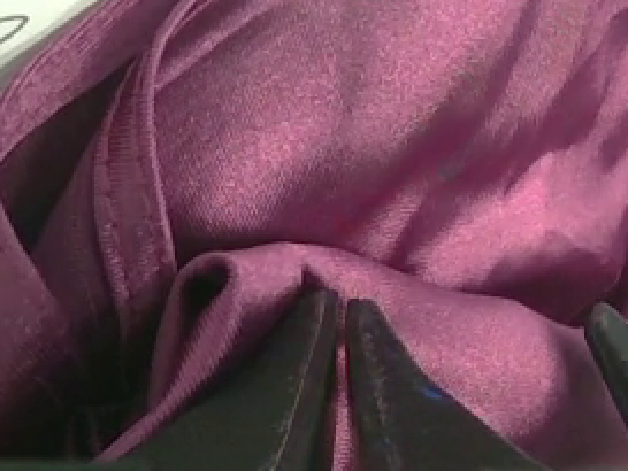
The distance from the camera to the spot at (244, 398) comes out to 9.7 cm.
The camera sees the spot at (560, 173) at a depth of 21.7 cm.
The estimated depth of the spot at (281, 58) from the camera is 13.3 cm.
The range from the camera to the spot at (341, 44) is 14.1 cm.
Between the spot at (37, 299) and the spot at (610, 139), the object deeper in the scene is the spot at (610, 139).
